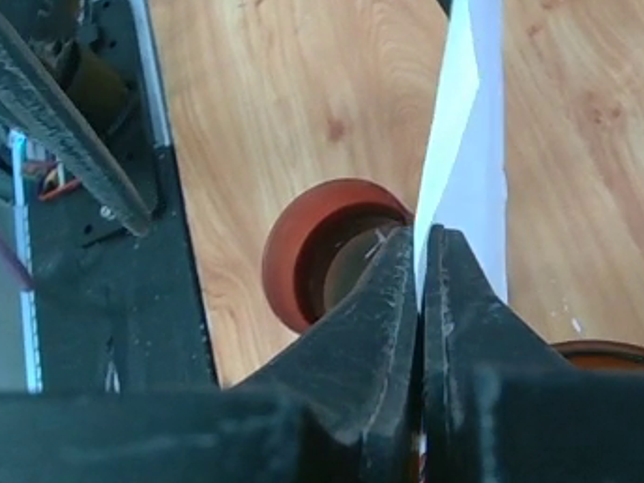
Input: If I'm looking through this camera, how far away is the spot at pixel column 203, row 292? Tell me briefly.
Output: About 529 mm from the camera.
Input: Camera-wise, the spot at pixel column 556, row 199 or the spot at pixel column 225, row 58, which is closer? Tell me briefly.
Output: The spot at pixel column 556, row 199.
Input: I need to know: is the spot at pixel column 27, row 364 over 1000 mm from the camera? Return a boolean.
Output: false
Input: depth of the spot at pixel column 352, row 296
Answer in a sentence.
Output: It's roughly 111 mm from the lens.
